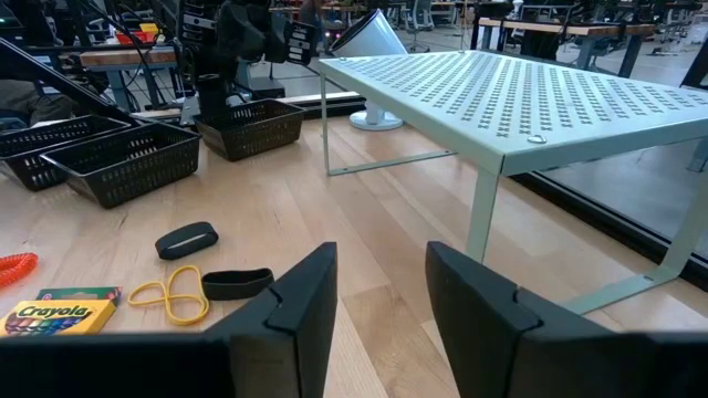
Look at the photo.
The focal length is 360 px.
Give me the depth of the spot at column 205, row 244. approx. 355mm
From the spot at column 197, row 234, how far is the spot at column 205, row 244? approx. 13mm
Check if the spot at column 180, row 28 is closer to camera than the spot at column 32, row 297. Reply YES or NO. NO
Guess how far the spot at column 197, row 234 is from the lens. approx. 351mm
So how far away from us is the spot at column 224, row 273 in this picture? approx. 299mm
Find the real distance, not the image one, between the spot at column 224, row 273 and the spot at column 180, row 28. approx. 329mm
